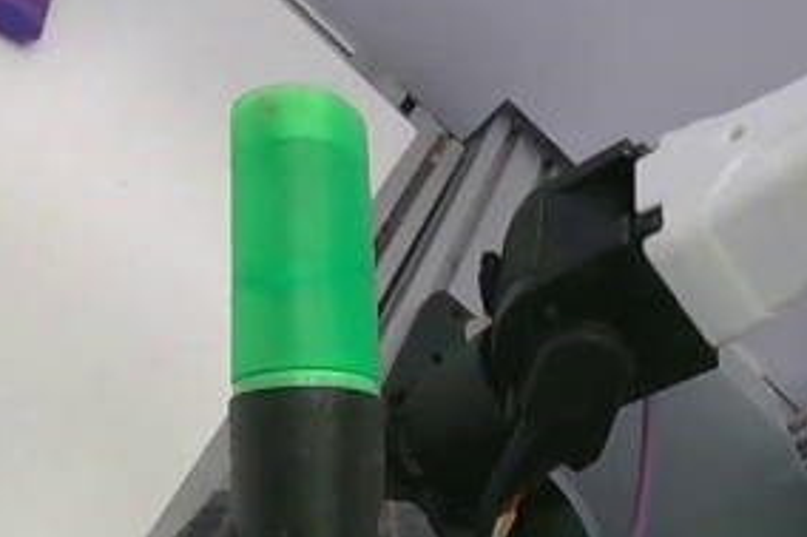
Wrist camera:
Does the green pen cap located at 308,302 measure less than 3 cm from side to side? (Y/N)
Y.
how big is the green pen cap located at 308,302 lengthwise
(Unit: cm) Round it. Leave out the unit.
3
